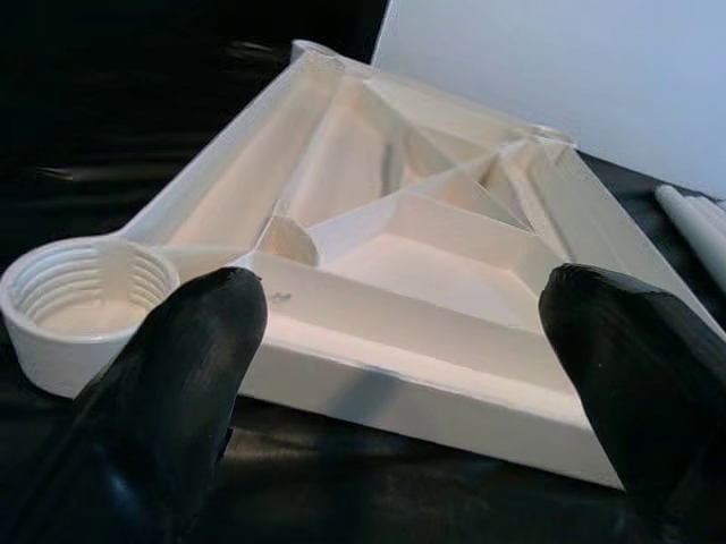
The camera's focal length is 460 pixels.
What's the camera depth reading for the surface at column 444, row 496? Somewhere near 174 mm.
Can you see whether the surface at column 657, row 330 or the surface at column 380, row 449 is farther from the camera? the surface at column 380, row 449
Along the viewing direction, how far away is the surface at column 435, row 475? Around 178 mm.
